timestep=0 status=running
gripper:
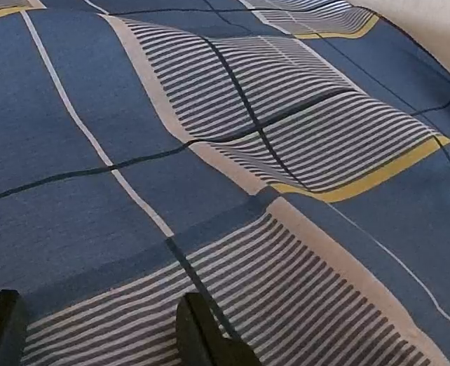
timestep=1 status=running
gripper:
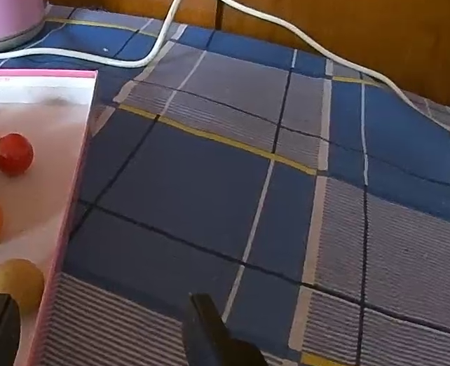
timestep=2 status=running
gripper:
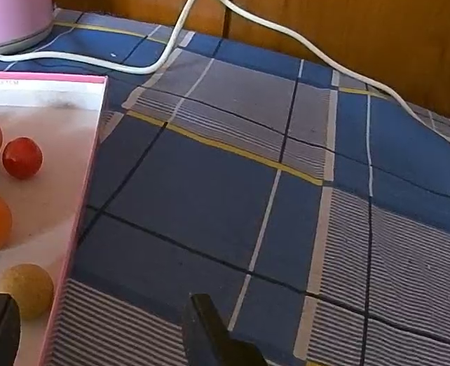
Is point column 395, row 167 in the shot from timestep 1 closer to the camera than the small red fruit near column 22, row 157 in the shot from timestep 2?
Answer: no
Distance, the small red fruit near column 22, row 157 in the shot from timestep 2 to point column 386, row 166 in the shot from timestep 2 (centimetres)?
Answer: 29cm
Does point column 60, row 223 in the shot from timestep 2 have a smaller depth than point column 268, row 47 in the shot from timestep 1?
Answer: yes
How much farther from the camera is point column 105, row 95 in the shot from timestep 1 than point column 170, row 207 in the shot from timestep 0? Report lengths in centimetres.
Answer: 18cm
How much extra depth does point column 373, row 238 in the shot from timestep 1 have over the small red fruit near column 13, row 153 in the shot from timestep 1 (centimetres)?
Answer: 4cm
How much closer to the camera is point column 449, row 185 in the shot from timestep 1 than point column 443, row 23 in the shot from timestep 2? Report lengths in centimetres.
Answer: 9cm
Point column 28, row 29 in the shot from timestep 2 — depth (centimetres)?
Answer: 39cm
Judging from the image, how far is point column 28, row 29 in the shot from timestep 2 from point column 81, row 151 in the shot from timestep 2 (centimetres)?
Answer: 20cm
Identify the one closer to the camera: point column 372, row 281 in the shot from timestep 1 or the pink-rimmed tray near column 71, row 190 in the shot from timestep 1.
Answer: the pink-rimmed tray near column 71, row 190 in the shot from timestep 1
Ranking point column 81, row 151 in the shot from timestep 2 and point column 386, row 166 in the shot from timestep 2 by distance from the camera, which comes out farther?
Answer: point column 386, row 166 in the shot from timestep 2
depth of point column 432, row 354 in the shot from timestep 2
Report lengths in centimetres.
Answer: 22cm
